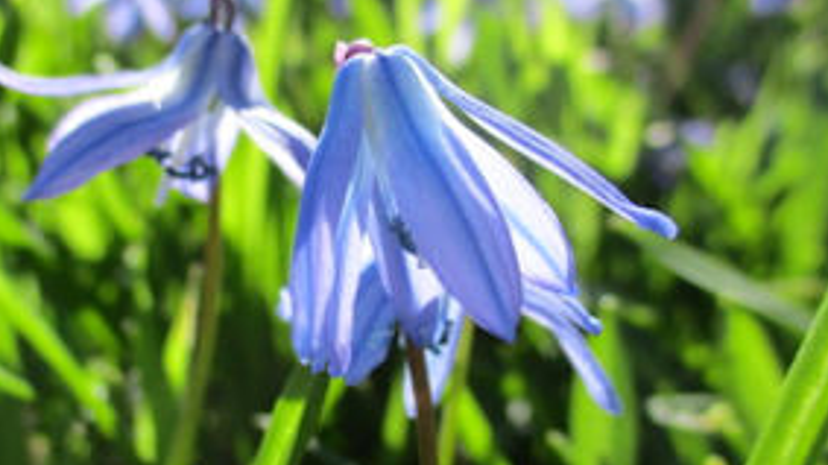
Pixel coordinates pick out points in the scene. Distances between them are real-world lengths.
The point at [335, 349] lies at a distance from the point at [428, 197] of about 0.9 centimeters.
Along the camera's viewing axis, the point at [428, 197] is 9.8 centimeters out.
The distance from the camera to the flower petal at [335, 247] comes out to 10.0 centimeters.
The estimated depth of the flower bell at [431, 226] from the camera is 9.7 centimeters.
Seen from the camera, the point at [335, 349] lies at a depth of 9.9 centimeters.
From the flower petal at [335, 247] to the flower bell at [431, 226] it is 0.5 centimeters.
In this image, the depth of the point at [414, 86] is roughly 10.0 centimeters.
